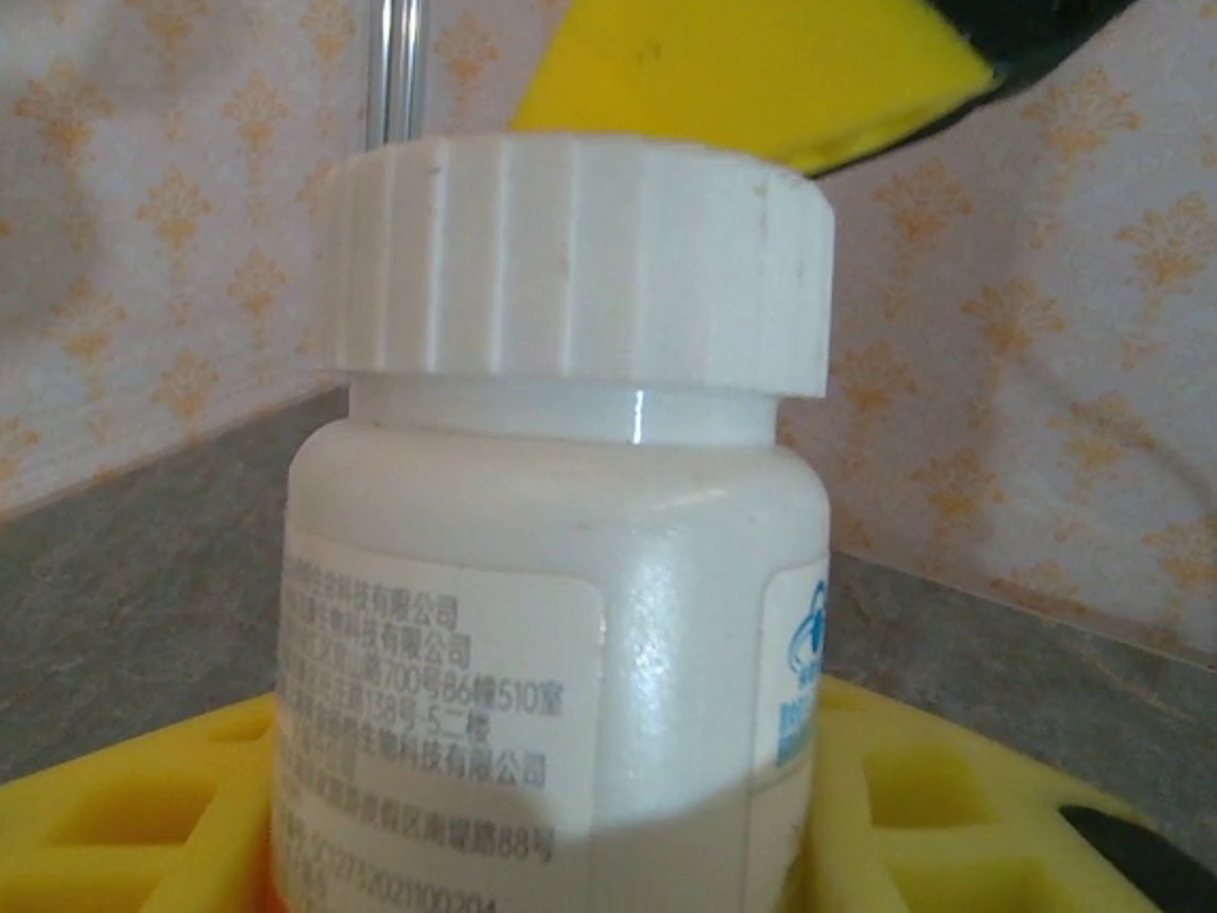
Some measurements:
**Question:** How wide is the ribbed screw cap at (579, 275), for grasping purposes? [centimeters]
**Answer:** 1.7 centimetres.

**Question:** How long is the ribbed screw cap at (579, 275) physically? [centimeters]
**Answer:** 4.2 centimetres.

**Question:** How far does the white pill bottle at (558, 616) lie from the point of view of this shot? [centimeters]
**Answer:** 5.5 centimetres.

